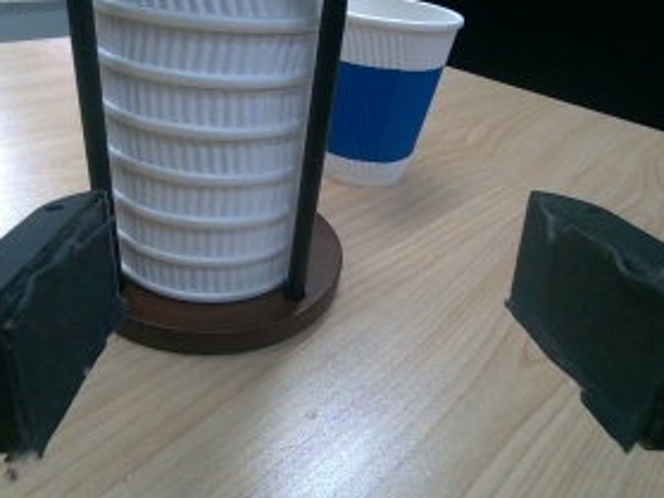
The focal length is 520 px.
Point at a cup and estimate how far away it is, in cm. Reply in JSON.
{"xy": [401, 29], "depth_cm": 23.7}
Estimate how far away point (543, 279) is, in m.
0.09
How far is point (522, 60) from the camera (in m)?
0.62
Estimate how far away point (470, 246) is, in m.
0.25
